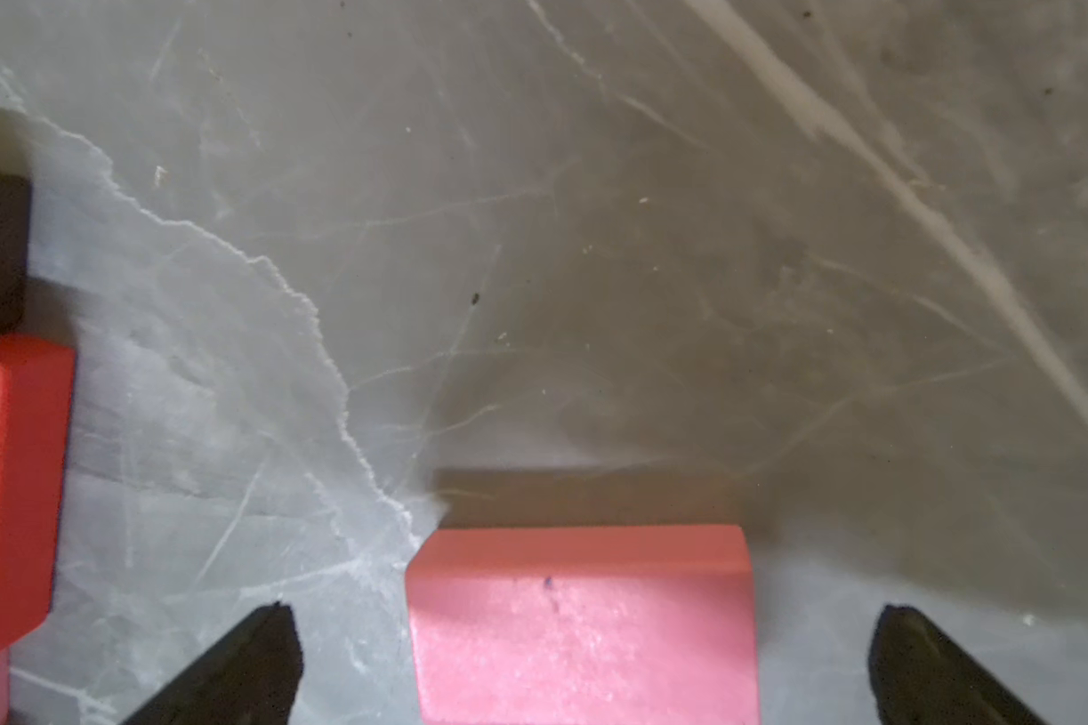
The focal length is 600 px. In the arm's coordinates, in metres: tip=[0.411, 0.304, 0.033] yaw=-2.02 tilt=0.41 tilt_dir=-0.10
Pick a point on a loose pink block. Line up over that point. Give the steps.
Loose pink block: at (582, 634)
Spot straight below the gripper: (581, 611)
Gap right in the picture ≈ 0.001 m
Gap up in the picture ≈ -0.004 m
Picture right, in the arm's axes = (cos(yaw), sin(yaw)) = (cos(-2.02), sin(-2.02)) = (-0.434, -0.901)
Picture up, in the arm's axes = (-sin(yaw), cos(yaw)) = (0.901, -0.434)
Move = gap right * picture right + gap up * picture up = 0.001 * (-0.434, -0.901) + (-0.004) * (0.901, -0.434) = (-0.004, 0.001) m
Goal = tip + move = (0.411, 0.304) + (-0.004, 0.001) = (0.407, 0.305) m
Length of the move = sqrt((-0.004)^2 + 0.001^2) = 0.004 m
Lined up already (within 0.02 m)? 0.004 < 0.02, so yes
